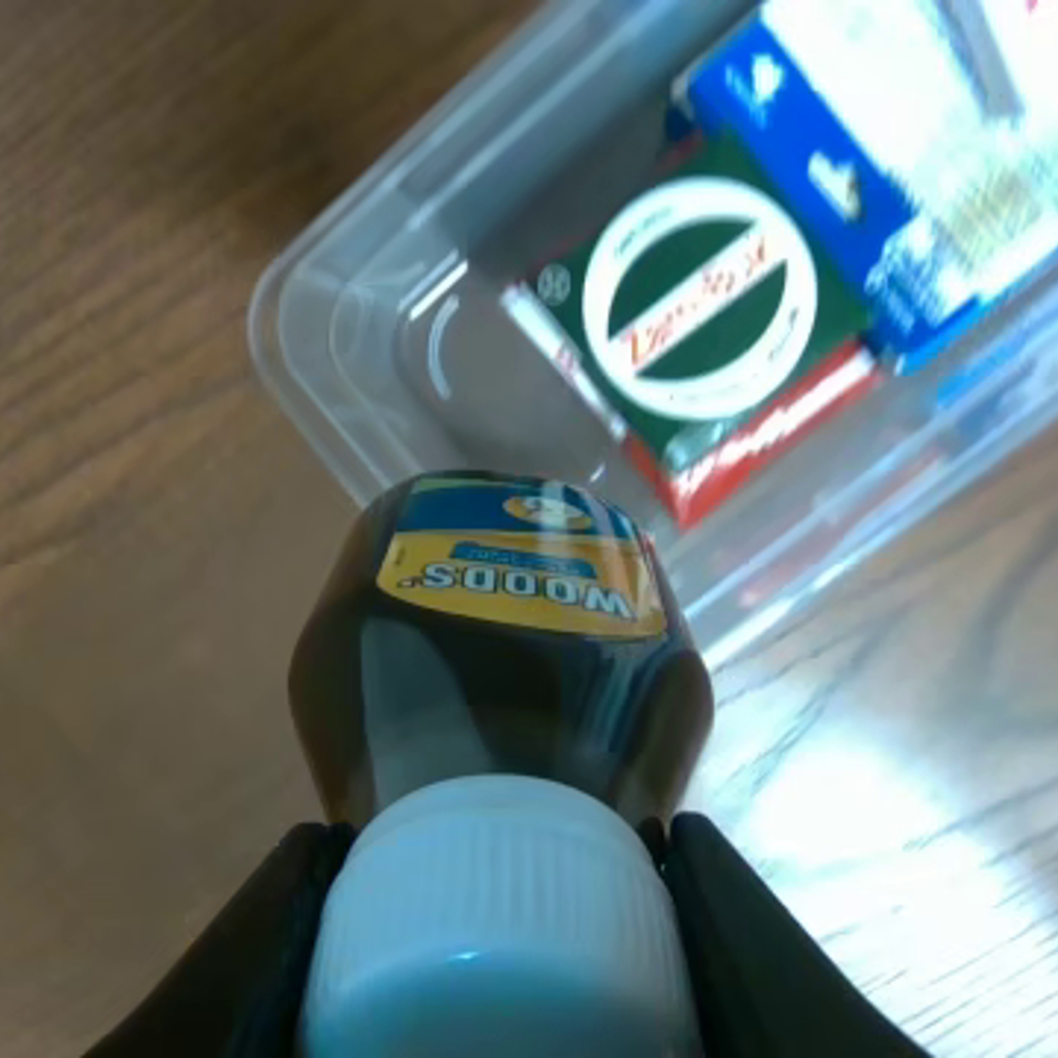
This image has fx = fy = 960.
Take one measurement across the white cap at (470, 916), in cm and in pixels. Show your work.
Physical span ≈ 2.7 cm
Endpoints: (324, 916), (671, 916)
Apparent span = 671 - 324 = 347 px
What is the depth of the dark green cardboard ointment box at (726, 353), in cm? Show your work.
Physical span ≈ 7.6 cm
Endpoints: (614, 216), (794, 437)
Apparent span = sqrt((794 - 614)^2 + (437 - 216)^2) = 285 px
Distance from the camera = focal length * physical span / apparent span = 960 * 7.6 / 285 = 25.6 cm
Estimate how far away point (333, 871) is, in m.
0.09
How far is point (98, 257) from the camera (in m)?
0.32
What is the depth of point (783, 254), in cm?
23.7
